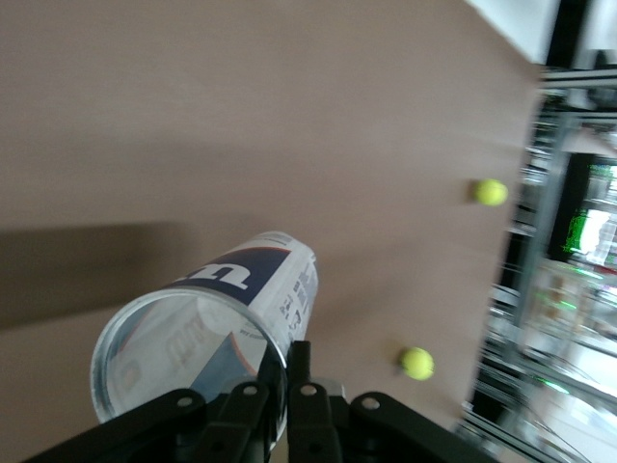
distance camera the tennis can located at 208,333
About 20.8 cm.
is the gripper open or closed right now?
closed, or very nearly
How far off is point 136,330 from whoever took this picture?
About 17.1 cm.
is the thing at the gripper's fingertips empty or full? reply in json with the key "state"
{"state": "empty"}
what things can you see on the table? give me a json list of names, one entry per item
["clear can with a printed label", "yellow-green ball", "yellow-green ball"]
need distance point 424,157 to the tennis can located at 208,333
About 61.9 cm.
Point 326,362 or point 21,196: which one is nearer the camera?
Point 21,196.
